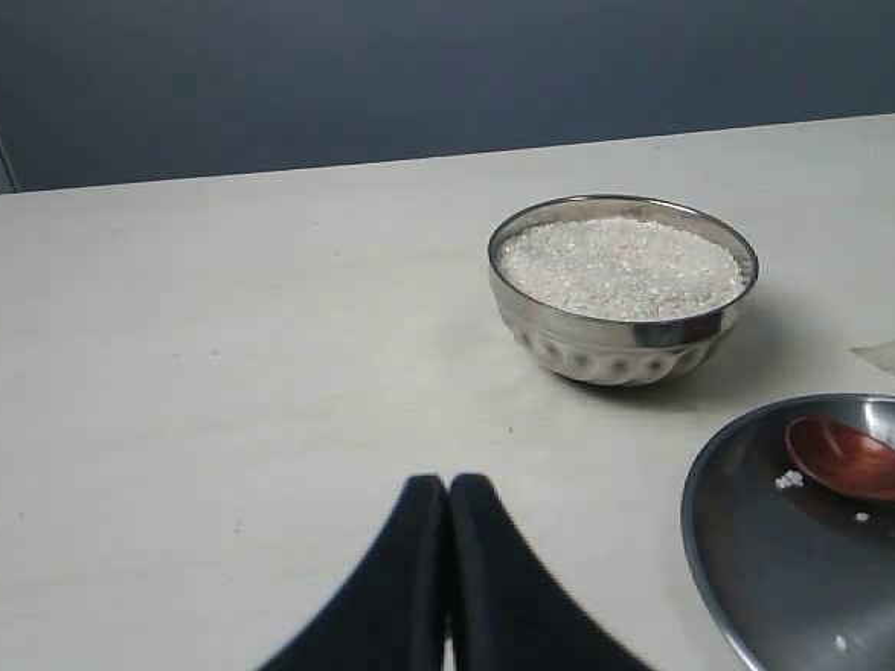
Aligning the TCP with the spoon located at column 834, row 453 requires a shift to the right.
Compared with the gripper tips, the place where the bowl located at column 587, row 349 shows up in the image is higher.
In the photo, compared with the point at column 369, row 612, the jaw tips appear higher.
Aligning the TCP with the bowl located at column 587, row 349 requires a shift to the right.
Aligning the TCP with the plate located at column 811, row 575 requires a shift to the right.
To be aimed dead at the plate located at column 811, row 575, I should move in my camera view down.
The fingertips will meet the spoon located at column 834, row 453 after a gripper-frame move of 17.9 cm to the right, 10.1 cm down and 20.4 cm forward.
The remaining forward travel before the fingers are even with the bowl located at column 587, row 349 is 22.8 cm.
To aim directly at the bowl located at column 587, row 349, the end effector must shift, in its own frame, down.
